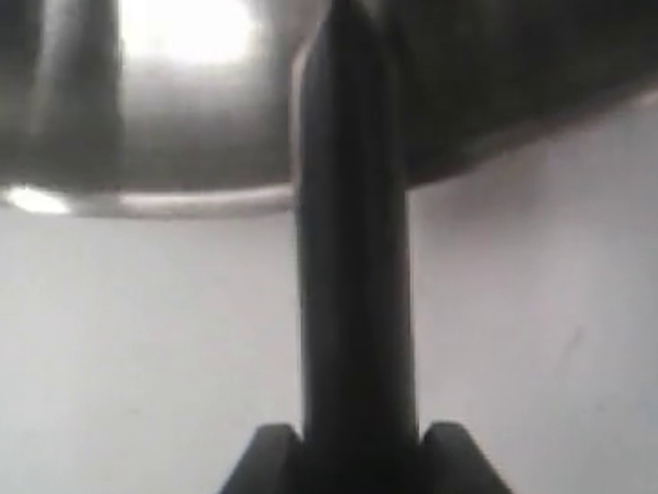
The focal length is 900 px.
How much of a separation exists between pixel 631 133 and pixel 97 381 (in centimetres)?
9.4

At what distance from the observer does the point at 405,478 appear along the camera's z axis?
10.1cm

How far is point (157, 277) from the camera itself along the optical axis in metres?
0.141

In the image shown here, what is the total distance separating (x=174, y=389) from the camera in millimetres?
149

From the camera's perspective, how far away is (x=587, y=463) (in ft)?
0.455

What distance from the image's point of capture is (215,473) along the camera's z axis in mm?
155

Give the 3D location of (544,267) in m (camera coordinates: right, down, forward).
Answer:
(0.030, 0.003, 0.127)

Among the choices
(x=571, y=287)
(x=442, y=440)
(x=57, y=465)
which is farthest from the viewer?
(x=57, y=465)

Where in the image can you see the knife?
[350, 241]

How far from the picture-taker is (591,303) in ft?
0.418

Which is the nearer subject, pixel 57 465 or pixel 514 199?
pixel 514 199

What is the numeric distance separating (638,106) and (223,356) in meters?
0.073

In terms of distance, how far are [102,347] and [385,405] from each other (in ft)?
0.202

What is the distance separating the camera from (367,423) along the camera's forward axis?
105mm

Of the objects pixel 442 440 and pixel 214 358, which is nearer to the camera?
pixel 442 440

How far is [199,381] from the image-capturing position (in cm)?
14.8

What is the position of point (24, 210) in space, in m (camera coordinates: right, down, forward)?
(-0.047, -0.006, 0.141)

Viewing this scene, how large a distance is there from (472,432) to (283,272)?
0.039 meters

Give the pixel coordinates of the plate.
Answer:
(221, 170)
